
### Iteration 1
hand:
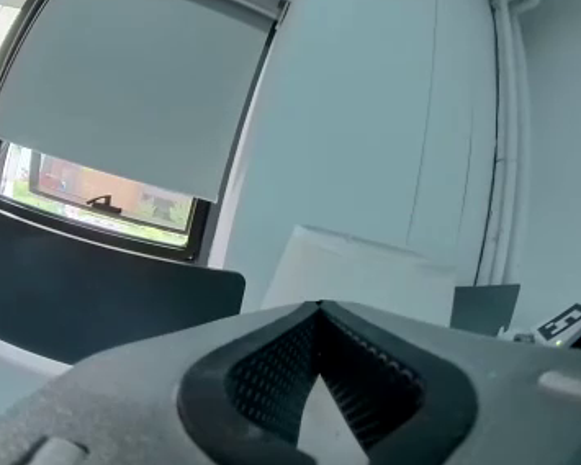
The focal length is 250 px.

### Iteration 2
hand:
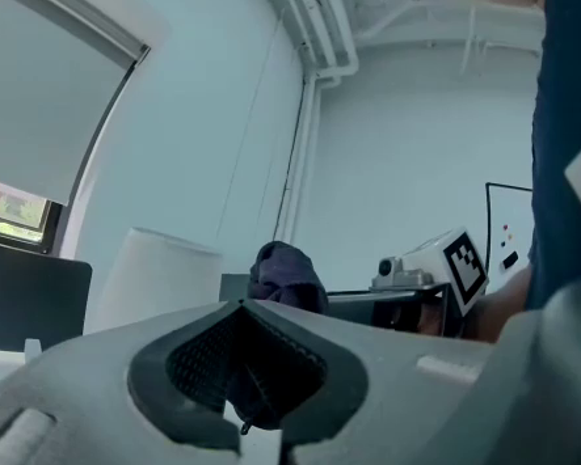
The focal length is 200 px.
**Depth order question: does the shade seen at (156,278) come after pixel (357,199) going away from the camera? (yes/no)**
No.

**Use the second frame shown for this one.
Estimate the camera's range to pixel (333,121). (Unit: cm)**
Close to 157.3 cm.

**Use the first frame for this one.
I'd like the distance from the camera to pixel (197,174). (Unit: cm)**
Around 62.5 cm.

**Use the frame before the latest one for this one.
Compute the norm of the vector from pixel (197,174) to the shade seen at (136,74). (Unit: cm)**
roughly 31.2 cm

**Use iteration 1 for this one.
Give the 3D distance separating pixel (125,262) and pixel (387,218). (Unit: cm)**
~61.5 cm

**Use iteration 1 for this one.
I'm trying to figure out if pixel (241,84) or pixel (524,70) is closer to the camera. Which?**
It looks like pixel (241,84) is nearer.

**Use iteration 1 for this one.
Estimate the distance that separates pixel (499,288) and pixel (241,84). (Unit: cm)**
It's about 111.8 cm.

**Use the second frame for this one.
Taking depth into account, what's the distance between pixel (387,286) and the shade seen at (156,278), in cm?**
Looks like 22.2 cm.

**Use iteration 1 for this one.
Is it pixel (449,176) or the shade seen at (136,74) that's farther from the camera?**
Pixel (449,176) is more distant.

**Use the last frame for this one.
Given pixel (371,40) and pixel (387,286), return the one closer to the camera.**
It's pixel (387,286).

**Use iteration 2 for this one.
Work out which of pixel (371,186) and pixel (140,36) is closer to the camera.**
That would be pixel (140,36).

